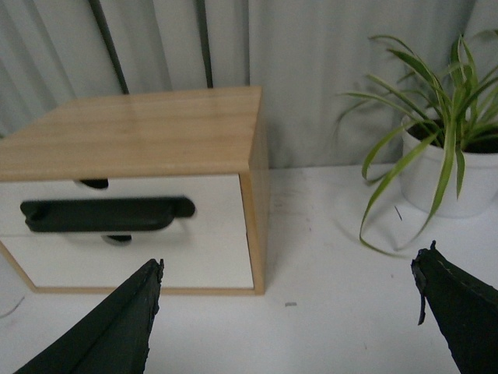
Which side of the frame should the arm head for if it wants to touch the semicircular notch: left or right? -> left
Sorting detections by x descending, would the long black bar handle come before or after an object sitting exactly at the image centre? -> after
